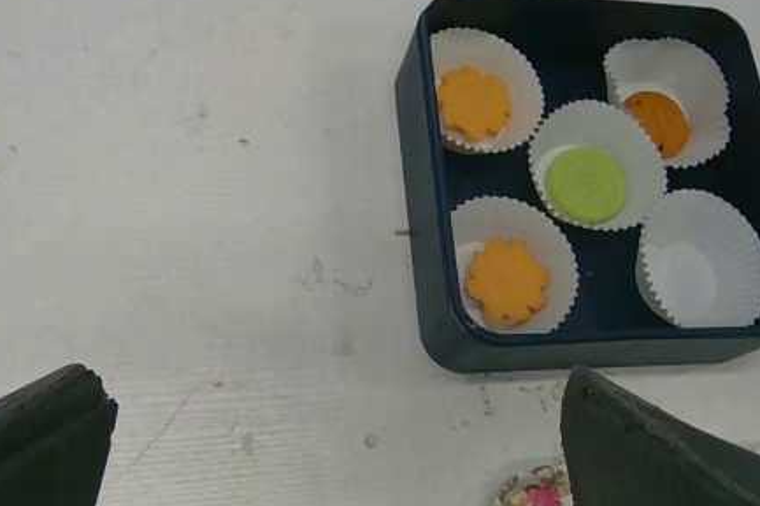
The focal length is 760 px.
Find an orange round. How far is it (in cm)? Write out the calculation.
Pixel: (659, 123)
Opposite edges: (641, 92), (682, 147)
Size in the image = √((682 - 641)² + (147 - 92)²) = 69 px
Real size ≈ 4.0 cm
Distance from the camera = focal length × real size / size in the image = 760 × 4.0 / 69 = 44.1 cm
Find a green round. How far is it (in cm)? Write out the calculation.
Pixel: (585, 183)
Opposite edges: (561, 155), (611, 219)
Size in the image = √((611 - 561)² + (219 - 155)²) = 81 px
Real size ≈ 4.4 cm
Distance from the camera = focal length × real size / size in the image = 760 × 4.4 / 81 = 41.3 cm
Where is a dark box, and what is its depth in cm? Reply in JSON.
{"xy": [606, 343], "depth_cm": 34.6}
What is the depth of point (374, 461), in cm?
35.7
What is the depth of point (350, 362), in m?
0.37
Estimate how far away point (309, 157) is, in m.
0.41
